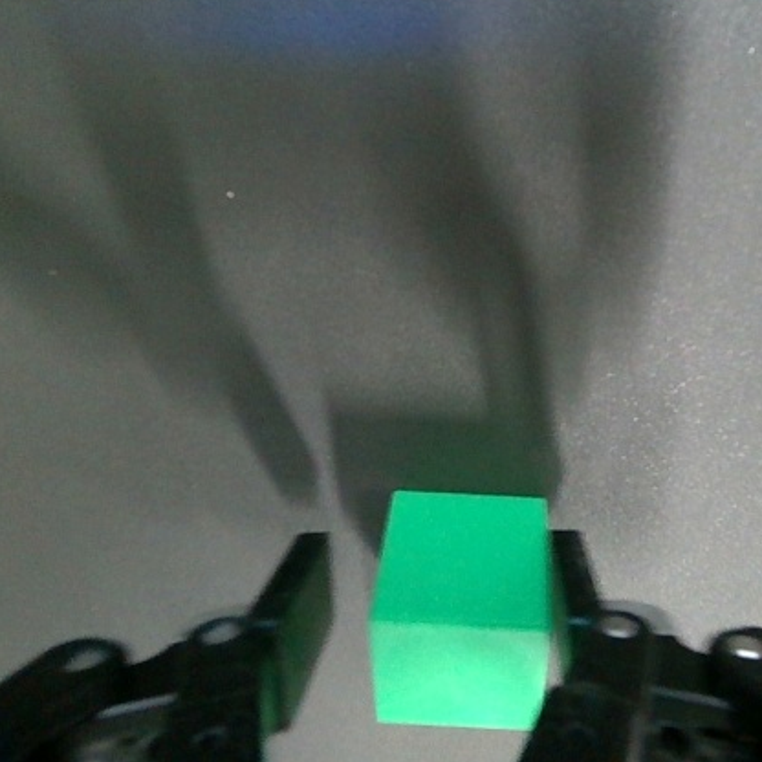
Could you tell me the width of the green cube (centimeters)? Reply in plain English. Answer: Width-wise, the green cube comes in at 3.2 cm.
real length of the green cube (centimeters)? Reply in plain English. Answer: The longest visible dimension of the green cube is 4.6 cm.
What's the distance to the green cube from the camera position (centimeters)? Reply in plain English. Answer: Seen from the camera, the green cube lies at a depth of 13.5 cm.
